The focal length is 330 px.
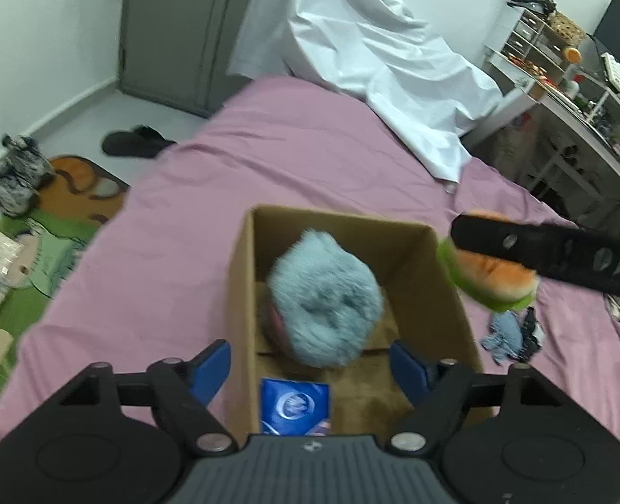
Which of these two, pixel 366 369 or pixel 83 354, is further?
pixel 366 369

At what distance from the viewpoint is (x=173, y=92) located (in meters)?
1.26

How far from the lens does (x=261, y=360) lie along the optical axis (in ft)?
0.85

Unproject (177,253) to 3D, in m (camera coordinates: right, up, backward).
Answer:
(-0.126, -0.001, -0.300)

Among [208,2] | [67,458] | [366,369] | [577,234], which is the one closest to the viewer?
[67,458]

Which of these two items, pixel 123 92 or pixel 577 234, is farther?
pixel 123 92

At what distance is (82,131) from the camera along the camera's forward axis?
104.8cm

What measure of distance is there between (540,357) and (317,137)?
454 millimetres

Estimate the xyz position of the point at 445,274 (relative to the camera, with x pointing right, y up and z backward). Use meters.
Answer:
(0.110, -0.018, -0.254)

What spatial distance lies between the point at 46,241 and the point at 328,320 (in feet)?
2.98

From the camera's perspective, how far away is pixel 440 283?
259 millimetres

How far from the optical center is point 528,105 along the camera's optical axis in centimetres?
57.5

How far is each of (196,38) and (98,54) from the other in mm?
462

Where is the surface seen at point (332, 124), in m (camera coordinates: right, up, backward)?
(0.039, 0.219, -0.539)

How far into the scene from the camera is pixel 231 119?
469mm

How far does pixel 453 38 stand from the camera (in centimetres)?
85.0

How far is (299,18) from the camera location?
1.837 ft

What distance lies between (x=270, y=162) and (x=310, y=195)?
76mm

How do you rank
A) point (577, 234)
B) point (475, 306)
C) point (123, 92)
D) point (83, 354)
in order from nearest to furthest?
1. point (577, 234)
2. point (83, 354)
3. point (475, 306)
4. point (123, 92)

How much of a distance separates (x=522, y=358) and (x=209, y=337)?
34.7 centimetres

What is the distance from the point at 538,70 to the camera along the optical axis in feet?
2.22

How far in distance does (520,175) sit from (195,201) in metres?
1.05

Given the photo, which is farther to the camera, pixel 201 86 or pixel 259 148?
pixel 201 86
